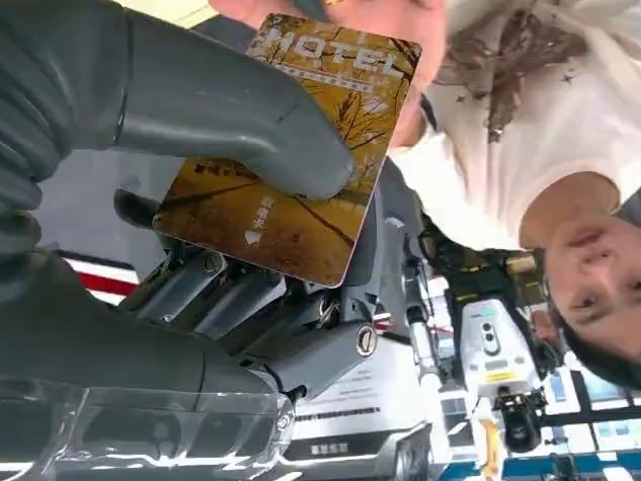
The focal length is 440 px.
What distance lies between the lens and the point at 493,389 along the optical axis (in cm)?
176.6

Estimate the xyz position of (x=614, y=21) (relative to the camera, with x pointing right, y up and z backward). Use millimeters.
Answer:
(490, 366, -704)

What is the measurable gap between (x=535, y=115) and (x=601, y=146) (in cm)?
11.4

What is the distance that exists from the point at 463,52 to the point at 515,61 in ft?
0.306

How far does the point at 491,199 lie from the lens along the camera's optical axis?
0.751m

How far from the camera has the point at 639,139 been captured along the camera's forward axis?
26.98 inches

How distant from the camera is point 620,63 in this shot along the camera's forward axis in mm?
691

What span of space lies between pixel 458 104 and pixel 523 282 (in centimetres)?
135.7

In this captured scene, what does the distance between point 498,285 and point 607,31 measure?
1.340 m

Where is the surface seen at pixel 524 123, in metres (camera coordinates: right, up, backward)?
(0.345, 0.199, -0.724)

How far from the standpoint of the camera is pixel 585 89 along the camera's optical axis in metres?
0.692

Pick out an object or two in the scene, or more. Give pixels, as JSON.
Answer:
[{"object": "card", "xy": [326, 229]}]

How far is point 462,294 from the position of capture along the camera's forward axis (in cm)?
193.2

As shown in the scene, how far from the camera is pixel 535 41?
738 millimetres

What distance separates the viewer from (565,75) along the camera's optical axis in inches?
27.66
